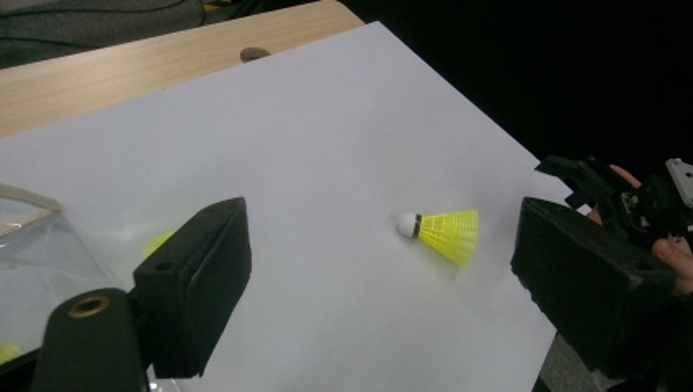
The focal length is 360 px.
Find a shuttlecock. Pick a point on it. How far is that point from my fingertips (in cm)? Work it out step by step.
Where the fingertips would meet: pixel (379, 216), depth ~ 11.2 cm
Shuttlecock: pixel (448, 231), depth ~ 37.2 cm
Ahead = object depth - fingertip depth = 37.2 - 11.2 = 26.0 cm
Right of the fingertips ~ 9.7 cm
Down from the fingertips ~ 3.1 cm
Total distance = sqrt(ahead**2 + right**2 + down**2) = sqrt(26.0**2 + 9.7**2 + 3.1**2) = 27.9 cm
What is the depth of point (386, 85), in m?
0.54
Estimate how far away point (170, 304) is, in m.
0.06
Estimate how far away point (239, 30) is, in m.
0.52
